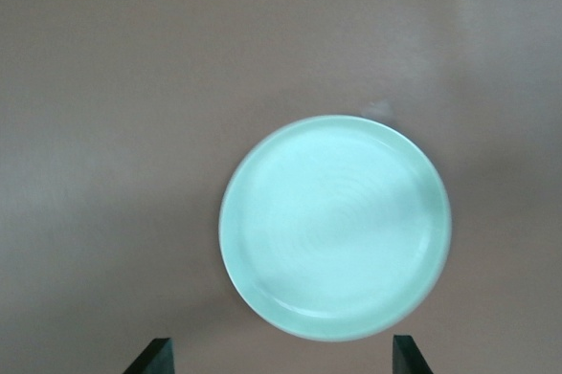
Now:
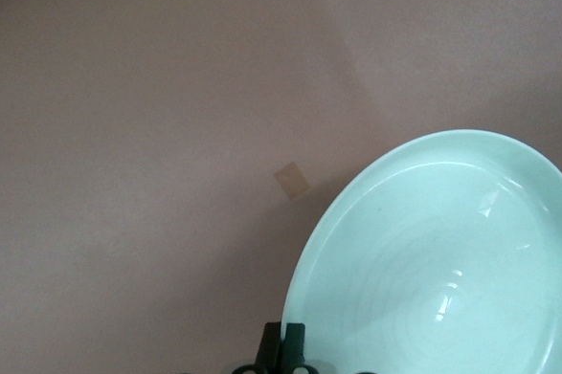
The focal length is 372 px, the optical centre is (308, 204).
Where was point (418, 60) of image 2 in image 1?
[537, 12]
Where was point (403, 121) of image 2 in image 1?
[510, 74]
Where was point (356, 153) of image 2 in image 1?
[457, 101]
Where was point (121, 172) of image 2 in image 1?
[166, 78]
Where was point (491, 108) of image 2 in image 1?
out of view
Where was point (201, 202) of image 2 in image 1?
[267, 131]
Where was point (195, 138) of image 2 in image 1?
[276, 51]
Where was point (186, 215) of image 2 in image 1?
[244, 146]
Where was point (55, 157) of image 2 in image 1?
[72, 42]
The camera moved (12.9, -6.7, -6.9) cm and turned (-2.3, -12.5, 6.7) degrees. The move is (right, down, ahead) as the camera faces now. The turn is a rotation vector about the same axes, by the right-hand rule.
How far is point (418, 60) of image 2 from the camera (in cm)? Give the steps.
Match in image 1: (537, 12)
Lens distortion: small
Corrected for the turn = (537, 12) rotated by (2.3, 12.5, -6.7) degrees = (645, -81)
Shift in x = 645 − 418 = 227 px
Pixels from centre = 645 − 308 = 337 px
Depth = (focal length × move right − pixels from centre × move ahead) ÷ shift = (372 × 12.9 − 337 × (-6.9)) ÷ 227 = (4798.8 − (-2325.3)) ÷ 227 = 7124.1 ÷ 227 = 31.4 cm
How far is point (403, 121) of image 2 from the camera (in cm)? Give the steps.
Match in image 1: (510, 74)
Lens distortion: small
Corrected for the turn = (510, 74) rotated by (2.3, 12.5, -6.7) degrees = (614, 2)
Shift in x = 614 − 403 = 211 px
Pixels from centre = 614 − 308 = 306 px
Depth = (focal length × move right − pixels from centre × move ahead) ÷ shift = (372 × 12.9 − 306 × (-6.9)) ÷ 211 = (4798.8 − (-2111.4)) ÷ 211 = 6910.2 ÷ 211 = 32.7 cm
